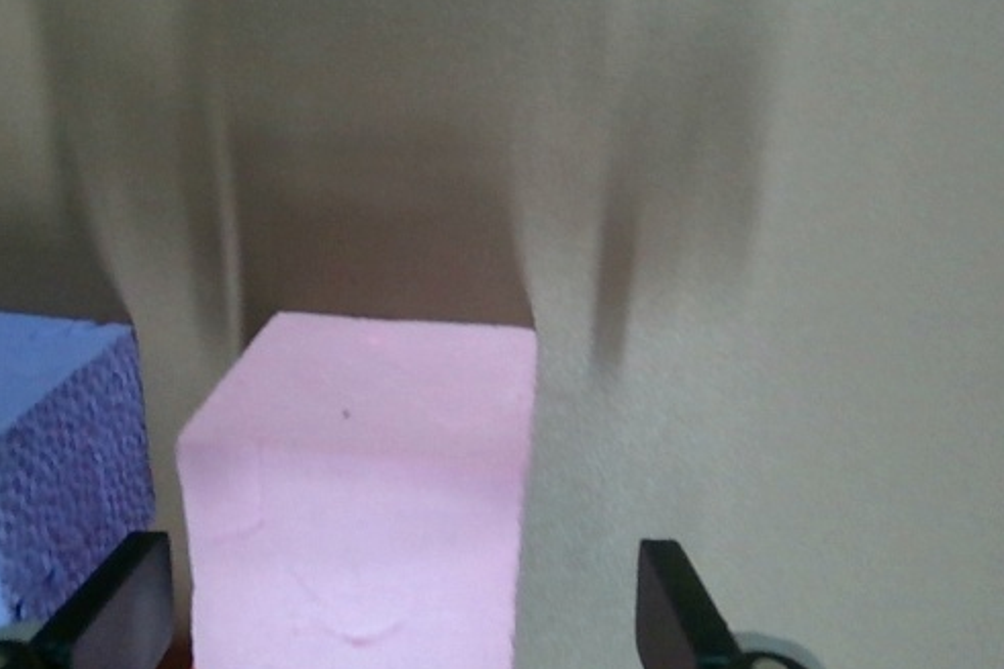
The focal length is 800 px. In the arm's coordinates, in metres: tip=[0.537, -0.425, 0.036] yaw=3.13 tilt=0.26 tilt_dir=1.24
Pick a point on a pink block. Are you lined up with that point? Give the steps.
Pink block: at (352, 467)
Spot straight below the gripper: (406, 580)
Offset right in the picture ≈ -0.004 m
Offset up in the picture ≈ 0.040 m
Picture right, in the arm's axes = (cos(yaw), sin(yaw)) = (cos(3.13), sin(3.13)) = (-1.000, 0.012)
Picture up, in the arm's axes = (-sin(yaw), cos(yaw)) = (-0.012, -1.000)
Move = offset right × picture right + offset up × picture up = -0.004 × (-1.000, 0.012) + 0.040 × (-0.012, -1.000) = (0.004, -0.040) m
Goal = tip + move = (0.537, -0.425) + (0.004, -0.040) = (0.541, -0.465) m
Distance to move = √(0.004² + (-0.040)²) = 0.040 m
Lined up (within 0.02 m)? 0.040 ≥ 0.02, so no
